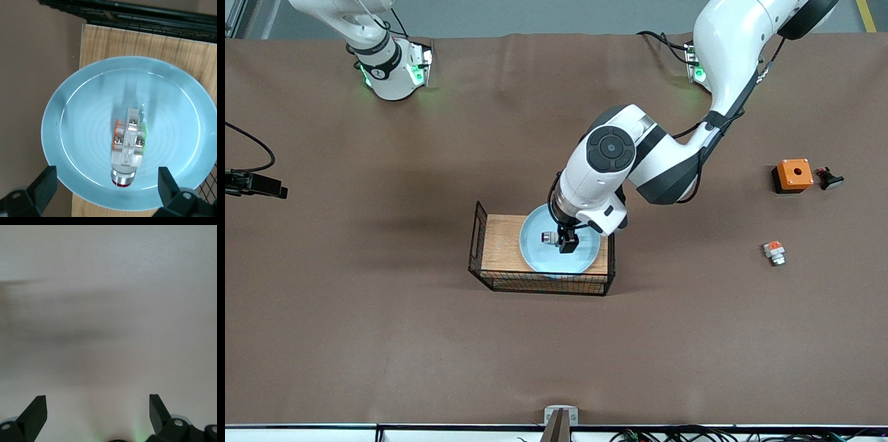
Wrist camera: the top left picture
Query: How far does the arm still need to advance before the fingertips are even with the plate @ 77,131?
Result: Approx. 1.5 inches.
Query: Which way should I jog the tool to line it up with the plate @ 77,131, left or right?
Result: For the plate @ 77,131, it's left.
